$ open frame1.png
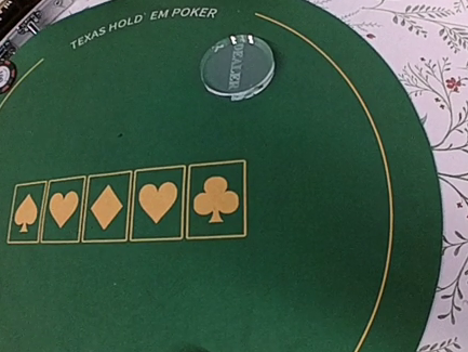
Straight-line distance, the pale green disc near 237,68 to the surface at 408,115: 13.6 cm.
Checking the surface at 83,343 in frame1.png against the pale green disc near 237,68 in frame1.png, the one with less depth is the surface at 83,343 in frame1.png.
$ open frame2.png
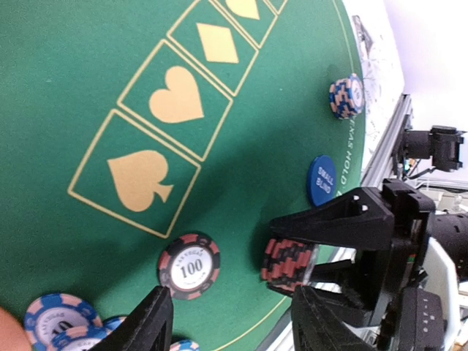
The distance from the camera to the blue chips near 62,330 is 8.1 cm.
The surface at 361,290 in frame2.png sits 14.8 cm from the camera.
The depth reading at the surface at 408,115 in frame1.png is 24.6 cm.
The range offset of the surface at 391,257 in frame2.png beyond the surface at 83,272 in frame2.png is 2.3 cm.
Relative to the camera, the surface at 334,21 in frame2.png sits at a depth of 23.4 cm.
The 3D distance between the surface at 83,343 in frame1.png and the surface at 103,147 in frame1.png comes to 15.8 cm.
